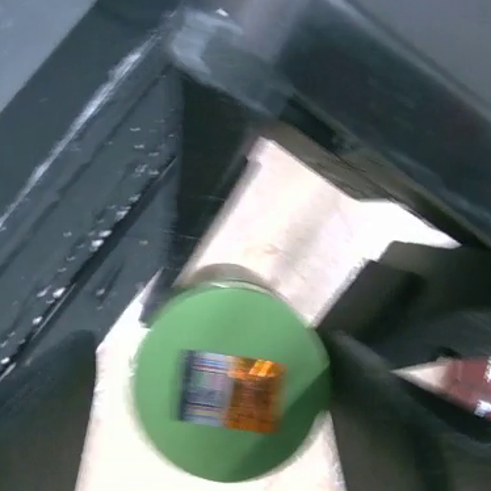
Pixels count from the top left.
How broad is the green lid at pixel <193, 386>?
0.047 meters

